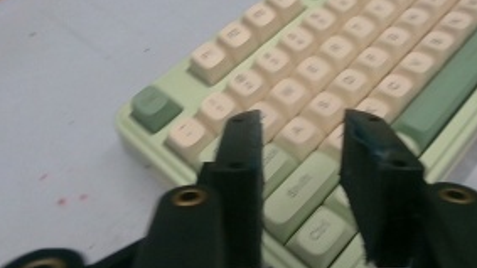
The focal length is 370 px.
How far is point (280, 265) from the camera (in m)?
0.141
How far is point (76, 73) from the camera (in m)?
0.251
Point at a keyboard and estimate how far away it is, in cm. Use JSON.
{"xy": [405, 42], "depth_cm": 18.5}
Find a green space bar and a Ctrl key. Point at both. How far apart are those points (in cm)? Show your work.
Green space bar: at (428, 113), depth ≈ 16.2 cm
Ctrl key: at (155, 110), depth ≈ 17.2 cm
Difference in the image plane ≈ 12.5 cm
Depth difference = 17.2 - 16.2 = 1.0 cm
Distance = sqrt(difference in the image plane^2 + depth difference^2) = sqrt(12.5^2 + 1.0^2) = 12.5 cm
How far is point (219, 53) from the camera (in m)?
0.186
